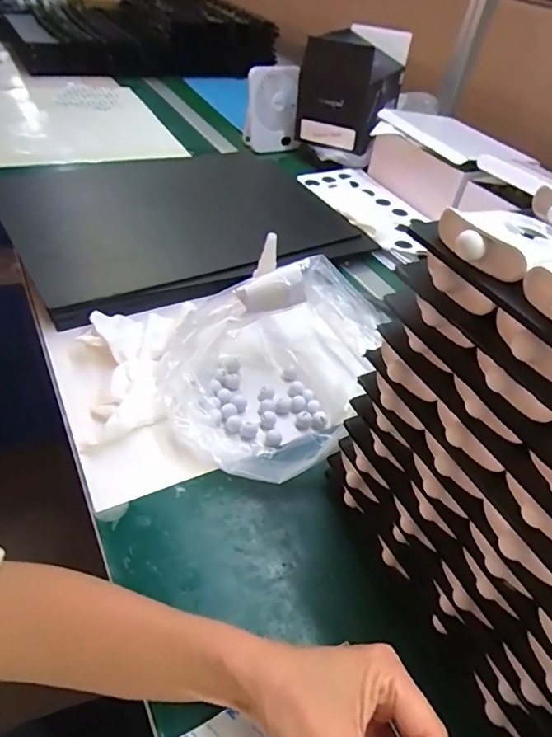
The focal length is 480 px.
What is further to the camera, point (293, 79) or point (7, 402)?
point (7, 402)

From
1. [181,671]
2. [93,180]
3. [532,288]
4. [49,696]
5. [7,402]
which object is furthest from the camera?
[7,402]

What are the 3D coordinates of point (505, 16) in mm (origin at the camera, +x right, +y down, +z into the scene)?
(700, -1072, 1455)

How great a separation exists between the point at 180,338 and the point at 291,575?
0.827ft

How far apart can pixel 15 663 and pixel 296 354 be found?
0.388m

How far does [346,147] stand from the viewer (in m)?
0.990

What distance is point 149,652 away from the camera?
30.5 cm

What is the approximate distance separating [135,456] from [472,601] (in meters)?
0.328

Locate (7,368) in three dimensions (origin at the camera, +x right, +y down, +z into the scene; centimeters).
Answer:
(-68.0, -0.1, 120.9)

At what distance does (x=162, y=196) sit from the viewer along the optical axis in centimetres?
95.7

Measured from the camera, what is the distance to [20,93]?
49.99 inches

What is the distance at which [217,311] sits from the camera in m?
0.500

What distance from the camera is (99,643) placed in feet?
1.036

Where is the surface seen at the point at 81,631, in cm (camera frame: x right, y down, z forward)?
(-13.0, 17.5, 31.7)

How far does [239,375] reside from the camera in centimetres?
54.9

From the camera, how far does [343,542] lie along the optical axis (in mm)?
427

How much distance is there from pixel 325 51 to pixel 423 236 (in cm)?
75.6

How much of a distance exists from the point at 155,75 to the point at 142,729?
1.578 metres

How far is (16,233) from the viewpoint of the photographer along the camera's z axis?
88.7 cm

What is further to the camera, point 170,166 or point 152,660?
point 170,166

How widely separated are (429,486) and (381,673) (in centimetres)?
12.0

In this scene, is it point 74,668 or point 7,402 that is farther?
point 7,402

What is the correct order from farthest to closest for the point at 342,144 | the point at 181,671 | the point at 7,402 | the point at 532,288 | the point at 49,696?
the point at 7,402 > the point at 342,144 > the point at 49,696 > the point at 181,671 > the point at 532,288
